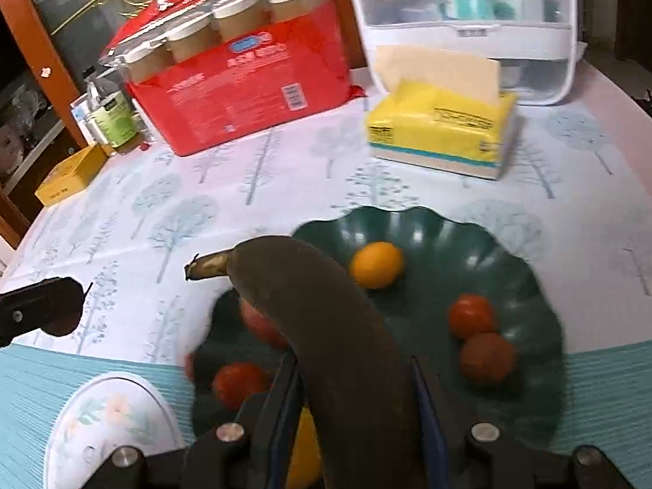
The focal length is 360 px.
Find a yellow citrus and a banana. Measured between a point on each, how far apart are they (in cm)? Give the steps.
Yellow citrus: at (375, 265), depth ≈ 24.2 cm
Banana: at (353, 365), depth ≈ 10.1 cm
Difference in the image plane ≈ 3.4 cm
Depth difference = 24.2 - 10.1 = 14.1 cm
Distance = sqrt(difference in the image plane^2 + depth difference^2) = sqrt(3.4^2 + 14.1^2) = 14.5 cm
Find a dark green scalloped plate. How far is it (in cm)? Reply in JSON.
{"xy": [450, 260], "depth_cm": 25.0}
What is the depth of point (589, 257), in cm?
23.7
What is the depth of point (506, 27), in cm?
28.4
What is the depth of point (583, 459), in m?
0.06
